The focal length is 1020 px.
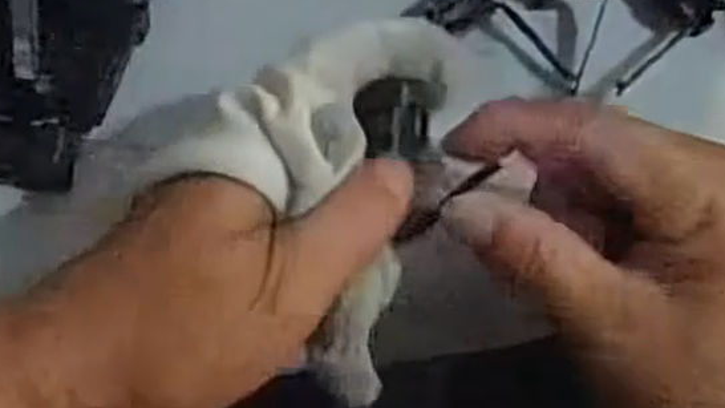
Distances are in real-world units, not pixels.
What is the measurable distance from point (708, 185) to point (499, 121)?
54mm

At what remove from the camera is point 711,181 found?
257 mm

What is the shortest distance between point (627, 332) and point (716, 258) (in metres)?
0.029

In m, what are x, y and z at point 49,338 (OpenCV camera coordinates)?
(-0.077, 0.033, 0.248)

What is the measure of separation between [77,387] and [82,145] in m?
0.123

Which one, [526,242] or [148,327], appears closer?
[148,327]

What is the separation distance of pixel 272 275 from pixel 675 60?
0.631ft

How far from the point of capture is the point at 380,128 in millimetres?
282

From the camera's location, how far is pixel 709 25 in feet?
1.191

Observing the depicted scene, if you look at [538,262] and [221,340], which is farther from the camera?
[538,262]

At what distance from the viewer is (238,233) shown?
244mm

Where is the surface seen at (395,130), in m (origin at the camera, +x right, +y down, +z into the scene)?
(0.009, -0.020, 0.282)

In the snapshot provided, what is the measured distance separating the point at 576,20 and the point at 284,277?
0.569 feet

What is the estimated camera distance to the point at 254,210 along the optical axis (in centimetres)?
24.7

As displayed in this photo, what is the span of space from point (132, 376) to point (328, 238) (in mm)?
57

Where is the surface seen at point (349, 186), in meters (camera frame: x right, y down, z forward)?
(-0.003, -0.004, 0.258)

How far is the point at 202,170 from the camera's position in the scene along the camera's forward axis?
25.2 centimetres

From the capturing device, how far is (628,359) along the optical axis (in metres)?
0.265

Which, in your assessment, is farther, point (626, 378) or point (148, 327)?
point (626, 378)

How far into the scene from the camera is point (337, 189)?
0.830ft

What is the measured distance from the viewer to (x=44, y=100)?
33.9 cm
